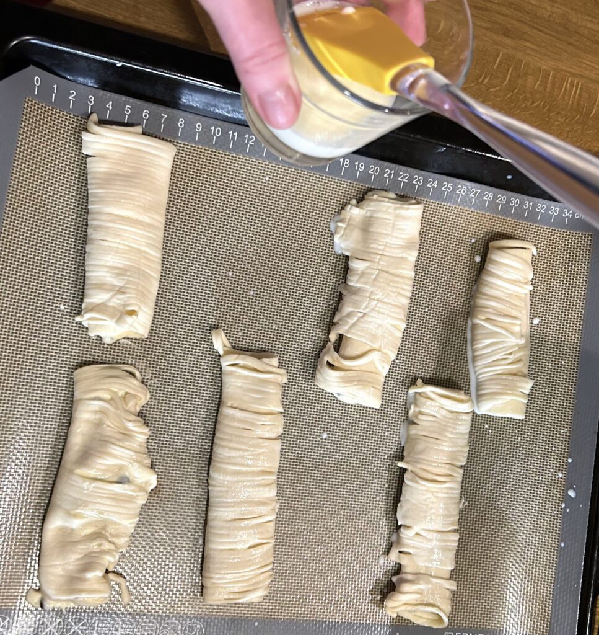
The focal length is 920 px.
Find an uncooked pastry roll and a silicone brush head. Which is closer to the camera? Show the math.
Uncooked pastry roll: at (243, 477), depth ≈ 54.4 cm
Silicone brush head: at (362, 46), depth ≈ 38.0 cm
Depths: 38.0 < 54.4
Closer: silicone brush head
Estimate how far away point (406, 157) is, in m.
0.579
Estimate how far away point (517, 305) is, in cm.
60.1
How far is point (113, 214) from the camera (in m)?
0.528
